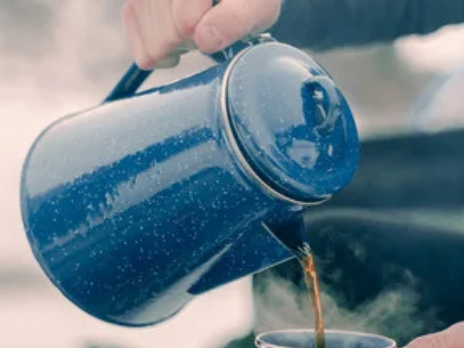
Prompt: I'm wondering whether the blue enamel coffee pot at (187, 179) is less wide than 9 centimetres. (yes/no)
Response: no

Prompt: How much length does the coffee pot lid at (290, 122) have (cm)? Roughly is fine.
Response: about 10 centimetres

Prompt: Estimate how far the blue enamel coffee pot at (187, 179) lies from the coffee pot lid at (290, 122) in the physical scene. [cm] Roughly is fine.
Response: about 7 centimetres

